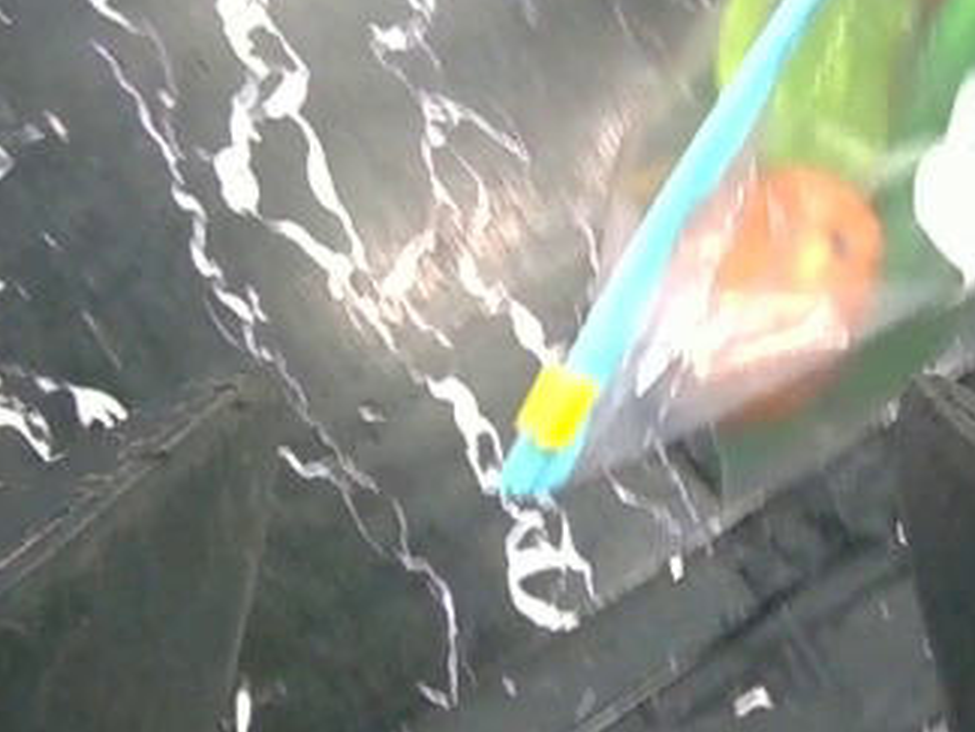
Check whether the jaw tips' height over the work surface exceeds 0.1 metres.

yes

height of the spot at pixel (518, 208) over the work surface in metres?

Its height is 0.000 metres.

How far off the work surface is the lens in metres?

The camera is at 0.442 metres.

